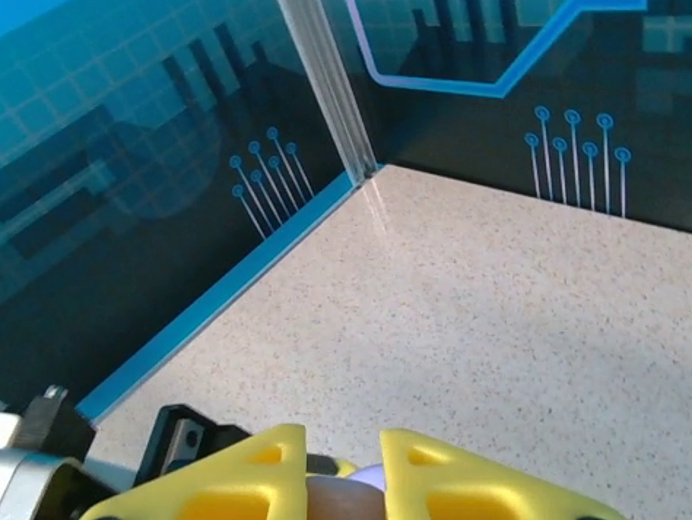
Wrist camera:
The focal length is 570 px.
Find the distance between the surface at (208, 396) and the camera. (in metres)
0.674

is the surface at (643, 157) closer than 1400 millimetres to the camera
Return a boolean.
True

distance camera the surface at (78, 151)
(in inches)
26.2

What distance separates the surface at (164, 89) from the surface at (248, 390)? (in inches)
15.3

